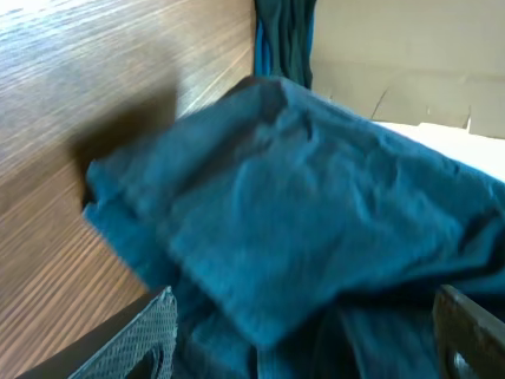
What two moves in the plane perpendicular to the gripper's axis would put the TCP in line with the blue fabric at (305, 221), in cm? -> 0.1 centimetres to the left / 6.4 centimetres down.
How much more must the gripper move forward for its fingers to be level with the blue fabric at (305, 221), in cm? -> 13.0 centimetres.
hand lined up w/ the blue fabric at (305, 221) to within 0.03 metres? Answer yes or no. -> No.
